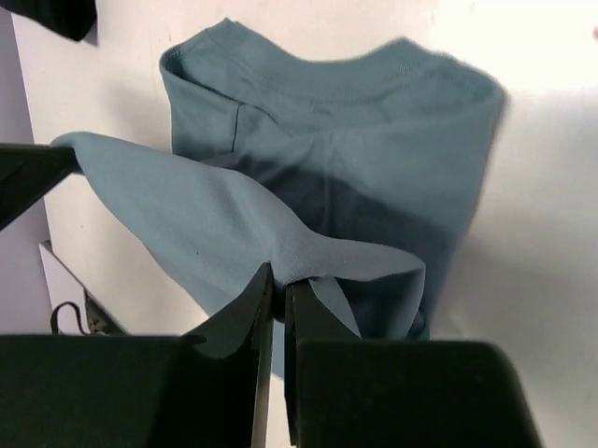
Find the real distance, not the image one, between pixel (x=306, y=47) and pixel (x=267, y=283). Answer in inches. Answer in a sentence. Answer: A straight line from pixel (x=306, y=47) to pixel (x=267, y=283) would be 7.4 inches long.
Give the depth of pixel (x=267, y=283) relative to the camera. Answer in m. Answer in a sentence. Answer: Seen from the camera, pixel (x=267, y=283) lies at a depth of 0.116 meters.
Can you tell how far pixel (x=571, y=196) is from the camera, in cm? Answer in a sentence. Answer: Pixel (x=571, y=196) sits 17.5 centimeters from the camera.
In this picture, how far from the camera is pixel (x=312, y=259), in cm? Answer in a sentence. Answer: Pixel (x=312, y=259) lies at roughly 13.3 centimeters from the camera.
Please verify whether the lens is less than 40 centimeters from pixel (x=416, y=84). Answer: Yes.
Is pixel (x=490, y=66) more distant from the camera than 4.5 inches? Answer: Yes.
